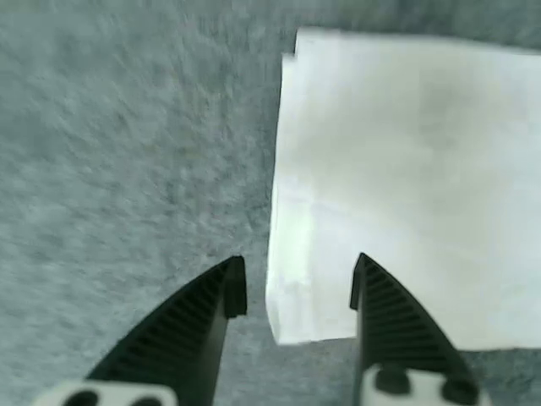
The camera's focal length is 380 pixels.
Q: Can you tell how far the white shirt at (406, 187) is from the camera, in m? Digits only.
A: 0.187
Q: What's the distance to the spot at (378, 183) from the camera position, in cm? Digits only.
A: 18.6
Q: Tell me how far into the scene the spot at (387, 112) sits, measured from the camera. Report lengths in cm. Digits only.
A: 18.0
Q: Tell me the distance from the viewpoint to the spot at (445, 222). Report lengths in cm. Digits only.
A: 19.0
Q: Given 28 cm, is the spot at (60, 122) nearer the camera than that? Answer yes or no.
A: Yes
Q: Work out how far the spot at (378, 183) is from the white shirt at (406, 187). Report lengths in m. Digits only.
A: 0.014
